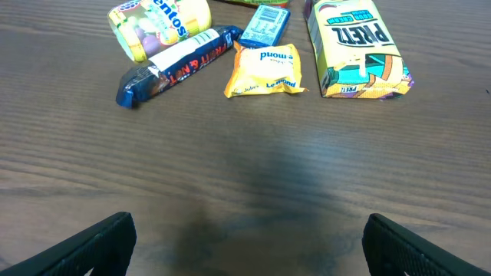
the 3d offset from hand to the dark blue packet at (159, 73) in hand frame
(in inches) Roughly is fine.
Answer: 3 in to the left, then 1 in up, then 6 in forward.
